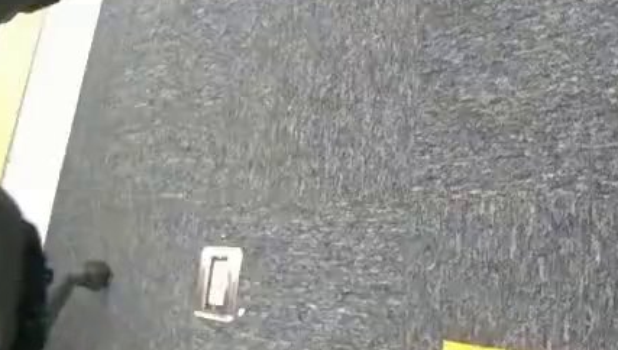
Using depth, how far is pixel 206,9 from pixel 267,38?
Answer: 0.25 metres
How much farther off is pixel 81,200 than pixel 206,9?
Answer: 0.32 metres
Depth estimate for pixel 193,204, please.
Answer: 1.19 metres
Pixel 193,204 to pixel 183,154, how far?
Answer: 0.12 metres
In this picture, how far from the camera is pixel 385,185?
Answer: 0.82 metres
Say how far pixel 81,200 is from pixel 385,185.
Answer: 1.02 metres
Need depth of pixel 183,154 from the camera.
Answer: 1.26 metres
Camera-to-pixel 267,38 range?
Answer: 1.10 metres
